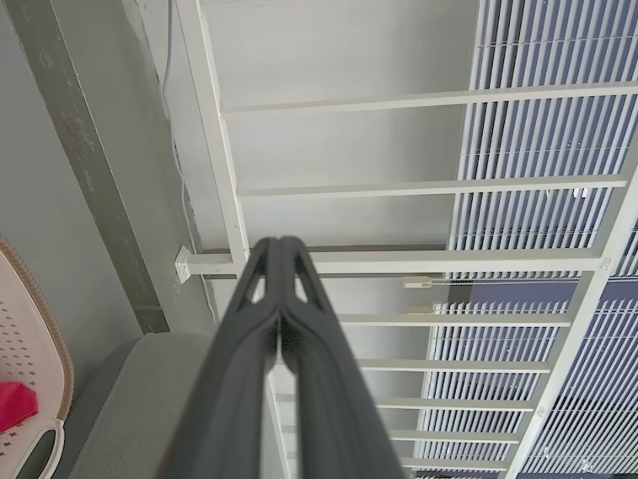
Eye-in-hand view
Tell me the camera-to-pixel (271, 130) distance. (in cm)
107.7
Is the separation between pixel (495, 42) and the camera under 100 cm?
Yep
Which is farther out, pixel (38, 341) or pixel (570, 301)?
pixel (570, 301)
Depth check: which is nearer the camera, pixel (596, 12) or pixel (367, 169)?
pixel (596, 12)
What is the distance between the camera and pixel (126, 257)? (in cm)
82.8
